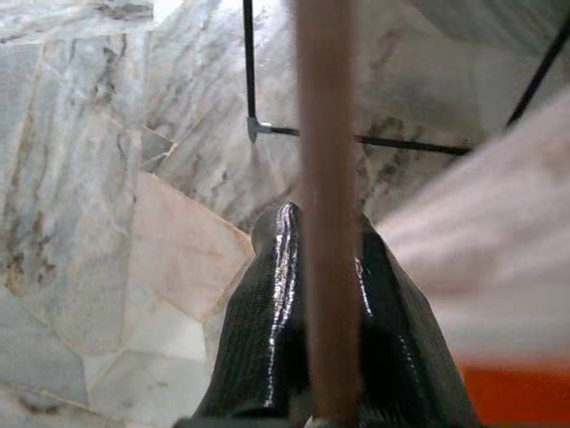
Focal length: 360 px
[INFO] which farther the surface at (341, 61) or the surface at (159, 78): the surface at (159, 78)
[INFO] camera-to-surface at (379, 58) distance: 95 cm
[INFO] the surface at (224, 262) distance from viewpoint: 77 cm
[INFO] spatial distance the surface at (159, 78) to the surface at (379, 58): 58 cm
